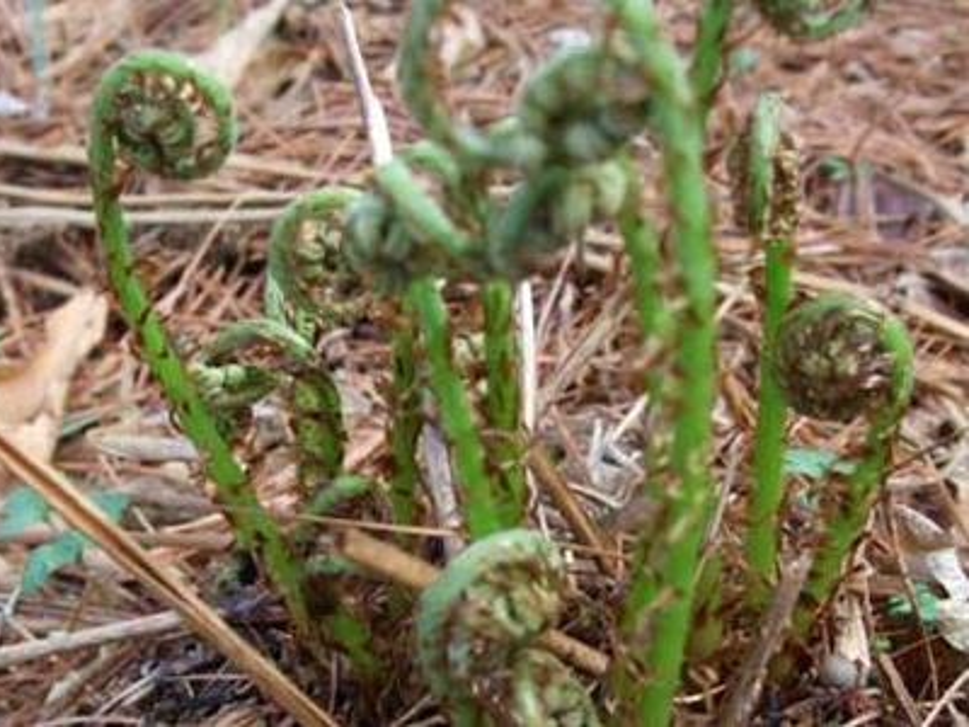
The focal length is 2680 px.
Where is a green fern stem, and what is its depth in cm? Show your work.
Pixel: (180, 149)
Edge pixels: (132, 56), (301, 628)
Apparent span = √((301 - 132)² + (628 - 56)²) = 596 px
Physical span ≈ 11.1 cm
Depth = focal length × physical span / apparent span = 2680 × 11.1 / 596 = 49.9 cm
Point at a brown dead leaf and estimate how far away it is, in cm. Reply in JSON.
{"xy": [27, 396], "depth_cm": 77.4}
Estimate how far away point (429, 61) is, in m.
0.419
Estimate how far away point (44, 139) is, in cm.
90.9
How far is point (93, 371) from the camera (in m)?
0.790
